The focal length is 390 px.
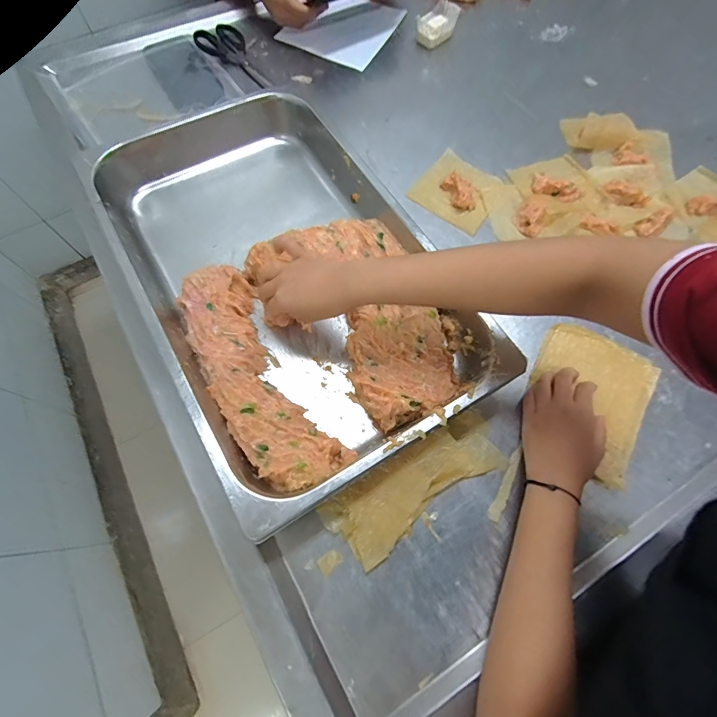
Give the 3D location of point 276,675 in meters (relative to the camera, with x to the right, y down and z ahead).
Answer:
(-0.073, 0.281, 0.344)

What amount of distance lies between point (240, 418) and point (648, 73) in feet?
2.949

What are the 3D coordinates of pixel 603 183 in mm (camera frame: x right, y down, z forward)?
(362, -260, 576)

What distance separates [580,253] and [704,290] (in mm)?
84

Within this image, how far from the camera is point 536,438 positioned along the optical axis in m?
0.398

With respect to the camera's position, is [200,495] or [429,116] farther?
[429,116]

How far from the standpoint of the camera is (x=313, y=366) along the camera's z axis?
18.39 inches

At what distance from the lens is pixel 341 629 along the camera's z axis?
370 mm

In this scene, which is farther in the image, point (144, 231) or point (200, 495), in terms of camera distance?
point (144, 231)

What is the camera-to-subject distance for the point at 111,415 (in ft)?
4.164

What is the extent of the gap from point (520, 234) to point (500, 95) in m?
0.297

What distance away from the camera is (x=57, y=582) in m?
0.828

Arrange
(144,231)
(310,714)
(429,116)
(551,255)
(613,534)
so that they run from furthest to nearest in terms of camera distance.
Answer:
(429,116), (144,231), (613,534), (310,714), (551,255)

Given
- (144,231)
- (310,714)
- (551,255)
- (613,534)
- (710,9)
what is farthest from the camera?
(710,9)

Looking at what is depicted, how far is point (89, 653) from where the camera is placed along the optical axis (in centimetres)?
82.0

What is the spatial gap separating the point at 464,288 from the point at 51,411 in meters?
1.209

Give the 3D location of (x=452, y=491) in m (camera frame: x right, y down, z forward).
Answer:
(0.102, 0.144, 0.421)

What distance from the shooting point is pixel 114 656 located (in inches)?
34.57

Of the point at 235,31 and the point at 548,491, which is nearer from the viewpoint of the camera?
the point at 548,491

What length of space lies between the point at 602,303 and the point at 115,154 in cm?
57.2

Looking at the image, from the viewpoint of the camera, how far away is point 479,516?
0.411 meters

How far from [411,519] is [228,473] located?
18.7 centimetres

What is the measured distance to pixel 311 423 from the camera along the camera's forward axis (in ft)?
1.425
